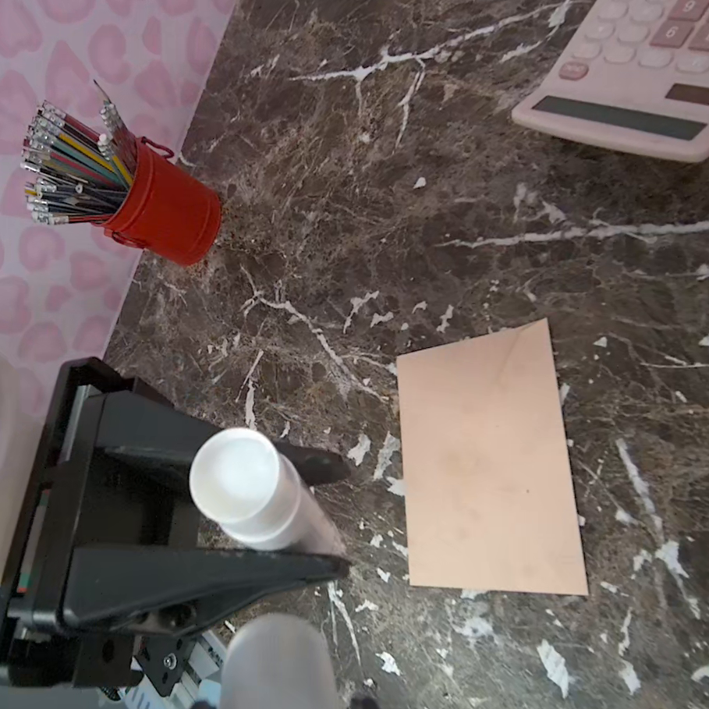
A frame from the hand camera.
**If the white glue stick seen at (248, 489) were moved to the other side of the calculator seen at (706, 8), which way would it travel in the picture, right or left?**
right

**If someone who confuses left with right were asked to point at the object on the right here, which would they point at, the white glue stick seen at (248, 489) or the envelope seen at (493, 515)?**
the white glue stick

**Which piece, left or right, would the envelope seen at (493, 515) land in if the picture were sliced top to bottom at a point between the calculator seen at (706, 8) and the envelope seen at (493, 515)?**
left

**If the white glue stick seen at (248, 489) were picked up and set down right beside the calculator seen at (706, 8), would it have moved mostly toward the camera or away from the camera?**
away from the camera

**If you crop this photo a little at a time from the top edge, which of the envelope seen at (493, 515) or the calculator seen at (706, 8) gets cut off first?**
the calculator

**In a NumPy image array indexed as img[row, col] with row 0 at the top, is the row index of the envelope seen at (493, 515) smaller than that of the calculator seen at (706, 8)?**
no

